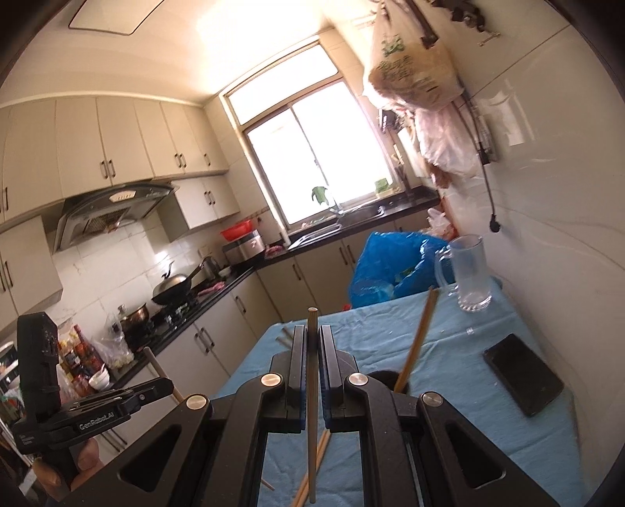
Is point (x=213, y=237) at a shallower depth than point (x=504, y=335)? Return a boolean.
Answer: False
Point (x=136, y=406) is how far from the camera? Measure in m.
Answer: 0.13 m
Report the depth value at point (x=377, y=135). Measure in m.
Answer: 1.72 m
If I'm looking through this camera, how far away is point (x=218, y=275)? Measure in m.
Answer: 1.95 m
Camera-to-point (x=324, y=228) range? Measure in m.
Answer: 1.98 m
